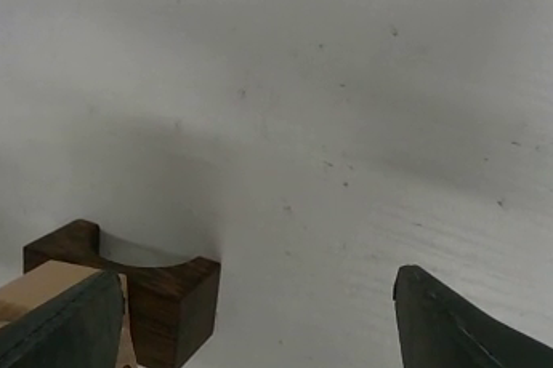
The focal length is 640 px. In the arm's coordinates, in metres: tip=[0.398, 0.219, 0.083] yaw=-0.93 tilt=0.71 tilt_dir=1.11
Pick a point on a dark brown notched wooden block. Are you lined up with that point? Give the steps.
Dark brown notched wooden block: pixel (172, 300)
Where the gripper would land if it went straight down: (327, 220)
Error right in the image ~ -0.041 m
Error up in the image ~ -0.021 m
Image right, in the arm's axes = (cos(yaw), sin(yaw)) = (cos(-0.93), sin(-0.93)) = (0.598, -0.802)
Image up, in the arm's axes = (-sin(yaw), cos(yaw)) = (0.802, 0.598)
Move = error right * image right + error up * image up = -0.041 * (0.598, -0.802) + (-0.021) * (0.802, 0.598) = (-0.041, 0.020) m
Goal = tip + move = (0.398, 0.219) + (-0.041, 0.020) = (0.357, 0.239) m
Distance to move = sqrt((-0.041)**2 + 0.020**2) = 0.046 m
Lined up (within 0.02 m)? 0.046 >= 0.02, so no
